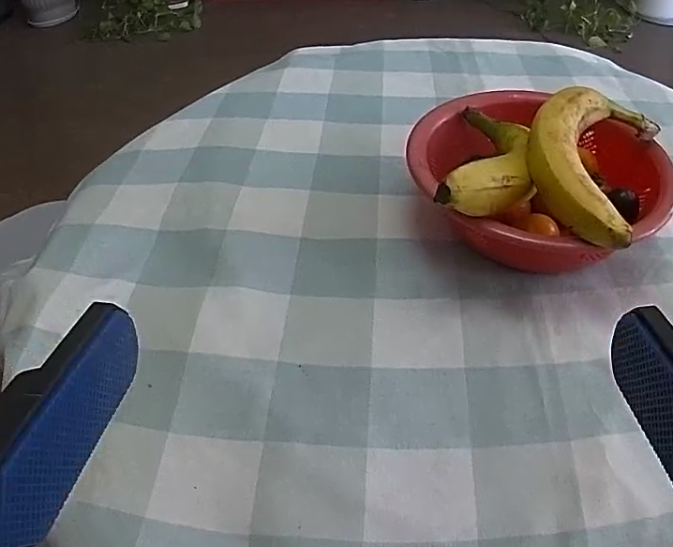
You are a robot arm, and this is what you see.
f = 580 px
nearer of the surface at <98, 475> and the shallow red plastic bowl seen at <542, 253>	The surface at <98, 475>
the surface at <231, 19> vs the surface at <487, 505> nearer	The surface at <487, 505>
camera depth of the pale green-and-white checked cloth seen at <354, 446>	0.295 metres
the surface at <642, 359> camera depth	0.100 metres
